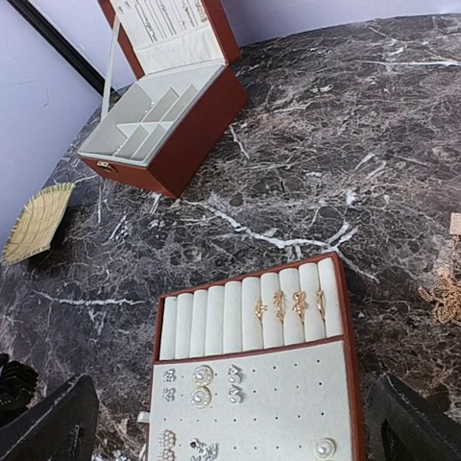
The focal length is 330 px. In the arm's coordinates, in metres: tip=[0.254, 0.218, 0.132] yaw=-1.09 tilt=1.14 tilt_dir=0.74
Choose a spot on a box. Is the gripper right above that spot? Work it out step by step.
Box: at (252, 386)
Spot straight below the gripper: (318, 413)
Offset right in the image ≈ -0.042 m
Offset up in the image ≈ 0.021 m
Image right, in the arm's axes = (cos(yaw), sin(yaw)) = (cos(-1.09), sin(-1.09)) = (0.462, -0.887)
Image up, in the arm's axes = (-sin(yaw), cos(yaw)) = (0.887, 0.462)
Move = offset right * image right + offset up * image up = -0.042 * (0.462, -0.887) + 0.021 * (0.887, 0.462) = (-0.001, 0.047) m
Goal = tip + move = (0.254, 0.218) + (-0.001, 0.047) = (0.253, 0.265) m
Distance to move = sqrt((-0.001)^2 + 0.047^2) = 0.047 m
Lined up (within 0.02 m)? 0.047 >= 0.02, so no
